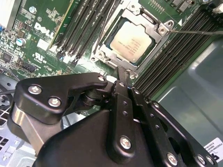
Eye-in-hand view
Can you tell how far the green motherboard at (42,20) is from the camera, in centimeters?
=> That's 17.4 cm.
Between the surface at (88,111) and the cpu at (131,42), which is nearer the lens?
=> The cpu at (131,42) is the nearer one.
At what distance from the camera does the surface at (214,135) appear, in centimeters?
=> Approximately 12.6 cm.
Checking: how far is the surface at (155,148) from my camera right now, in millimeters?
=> Around 70 mm.
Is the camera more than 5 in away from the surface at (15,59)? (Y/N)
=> Y
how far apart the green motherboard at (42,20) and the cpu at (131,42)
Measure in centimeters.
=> About 11.7 cm, straight-line.
